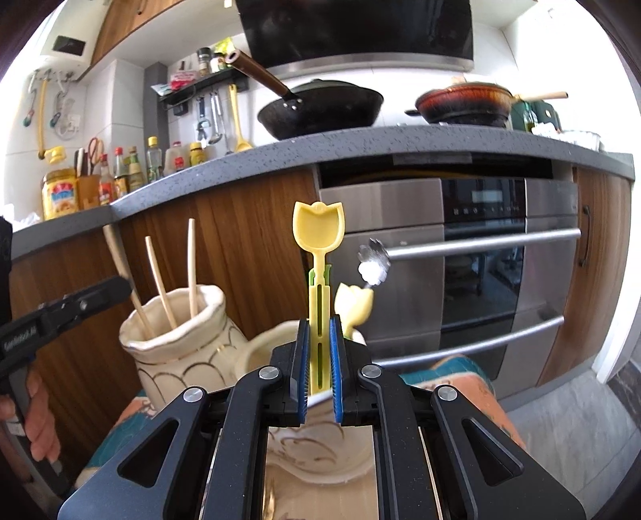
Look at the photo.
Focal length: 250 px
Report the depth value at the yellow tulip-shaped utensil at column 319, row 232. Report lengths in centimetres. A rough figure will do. In this image, the depth of the yellow tulip-shaped utensil at column 319, row 232 is roughly 13cm.
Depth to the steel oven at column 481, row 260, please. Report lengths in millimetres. The distance between the lens and the steel oven at column 481, row 260 is 387mm.
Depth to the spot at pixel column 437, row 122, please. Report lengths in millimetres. The range from the camera to the spot at pixel column 437, row 122 is 585mm.
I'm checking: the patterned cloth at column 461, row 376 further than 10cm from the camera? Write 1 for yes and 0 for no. 1
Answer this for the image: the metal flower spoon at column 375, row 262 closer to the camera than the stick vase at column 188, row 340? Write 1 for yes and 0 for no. 0
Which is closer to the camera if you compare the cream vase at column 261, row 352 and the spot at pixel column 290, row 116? Of the cream vase at column 261, row 352 and the spot at pixel column 290, row 116, nearest the camera position is the cream vase at column 261, row 352.
